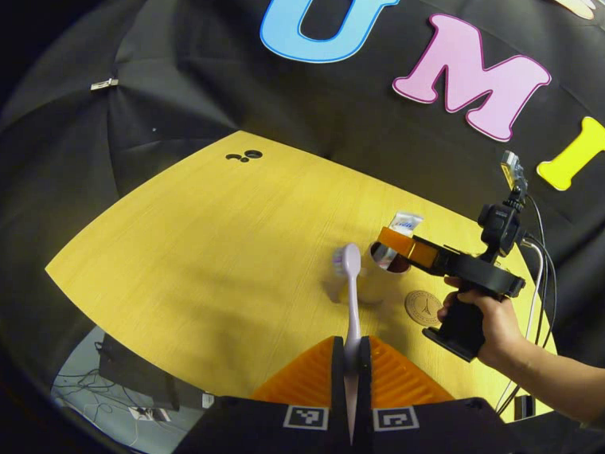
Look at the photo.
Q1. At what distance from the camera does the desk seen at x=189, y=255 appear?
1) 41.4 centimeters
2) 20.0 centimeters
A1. 1

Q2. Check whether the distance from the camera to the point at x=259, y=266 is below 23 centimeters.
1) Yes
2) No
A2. 2

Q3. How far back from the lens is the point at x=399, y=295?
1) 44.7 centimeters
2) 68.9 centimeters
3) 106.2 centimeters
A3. 1

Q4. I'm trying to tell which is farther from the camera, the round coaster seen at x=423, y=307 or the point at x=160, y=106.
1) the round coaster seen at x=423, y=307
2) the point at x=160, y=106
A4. 2

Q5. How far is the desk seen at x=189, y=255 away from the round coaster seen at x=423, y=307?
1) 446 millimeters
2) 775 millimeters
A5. 1

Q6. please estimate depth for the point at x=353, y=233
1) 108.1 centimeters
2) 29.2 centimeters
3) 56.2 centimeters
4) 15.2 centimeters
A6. 3

